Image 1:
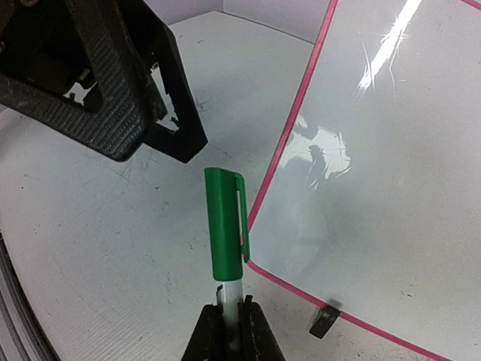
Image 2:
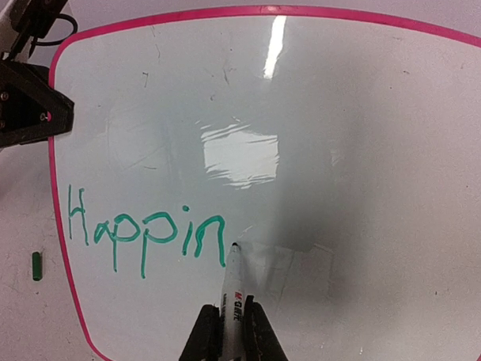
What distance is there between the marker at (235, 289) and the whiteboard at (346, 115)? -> 9.5 cm
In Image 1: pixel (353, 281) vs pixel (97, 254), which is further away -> pixel (97, 254)
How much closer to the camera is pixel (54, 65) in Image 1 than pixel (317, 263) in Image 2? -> 4.4 cm
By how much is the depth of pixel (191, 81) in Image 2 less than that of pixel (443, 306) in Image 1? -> 3.4 cm
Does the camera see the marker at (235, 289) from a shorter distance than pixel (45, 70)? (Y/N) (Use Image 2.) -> Y
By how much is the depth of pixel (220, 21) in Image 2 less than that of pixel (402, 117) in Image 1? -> 4.4 cm
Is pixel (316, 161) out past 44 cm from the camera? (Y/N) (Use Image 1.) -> N
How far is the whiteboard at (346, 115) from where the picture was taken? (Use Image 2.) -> 12.5 cm
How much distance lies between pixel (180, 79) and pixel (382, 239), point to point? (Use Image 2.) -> 13.9 cm
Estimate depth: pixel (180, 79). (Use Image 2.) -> 13.6 cm
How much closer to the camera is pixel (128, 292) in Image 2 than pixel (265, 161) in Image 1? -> 17.3 cm
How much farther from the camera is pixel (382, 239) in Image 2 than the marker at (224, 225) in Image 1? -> 3.6 cm
